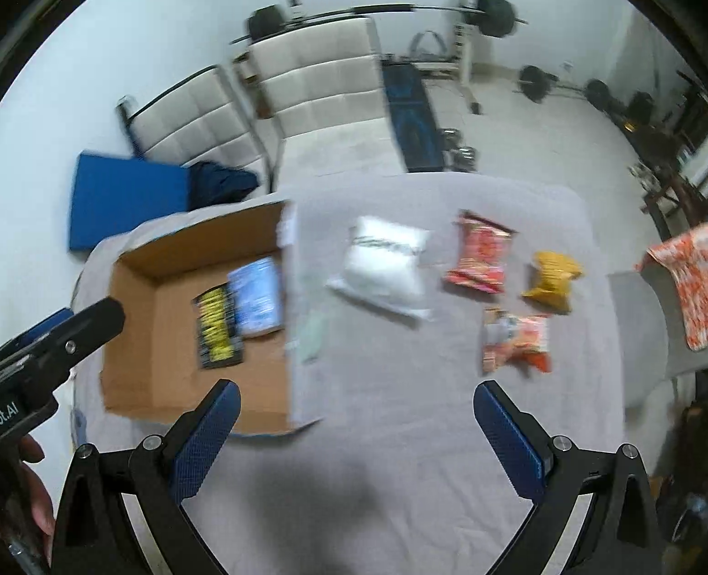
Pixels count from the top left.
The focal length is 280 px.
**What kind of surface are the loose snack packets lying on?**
They are lying on a table covered with a light grey cloth.

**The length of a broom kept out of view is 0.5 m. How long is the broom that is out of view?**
The broom is 0.5 m long.

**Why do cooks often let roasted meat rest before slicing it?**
Resting helps the meat hold on to its juices when it is cut.

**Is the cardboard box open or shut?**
Open

**From the camera, how far is the surface at <207, 214>?**
The camera sees the surface at <207, 214> at a depth of 46.2 cm.

**I'd like the distance from the camera to the desk located at <404, 448>.**
Judging by eye, the desk located at <404, 448> is 30.5 cm from the camera.

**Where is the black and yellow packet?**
It is inside the brown box, next to a blue and white packet.

**Give me the range from the camera to the surface at <330, 114>.**
The camera is separated from the surface at <330, 114> by 86.6 cm.

